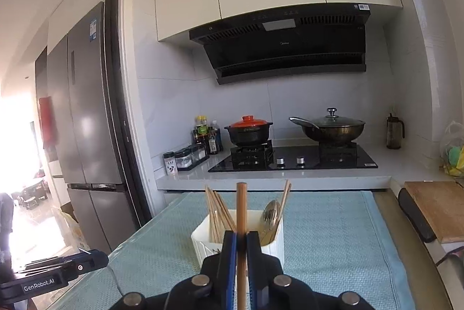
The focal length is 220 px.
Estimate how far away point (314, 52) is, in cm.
98.4
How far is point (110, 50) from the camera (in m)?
0.775
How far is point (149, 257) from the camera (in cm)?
54.2
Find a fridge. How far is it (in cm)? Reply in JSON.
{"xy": [89, 109], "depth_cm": 96.6}
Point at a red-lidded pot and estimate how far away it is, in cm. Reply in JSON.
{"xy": [249, 130], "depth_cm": 105.2}
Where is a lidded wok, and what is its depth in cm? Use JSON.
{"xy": [328, 129], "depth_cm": 86.3}
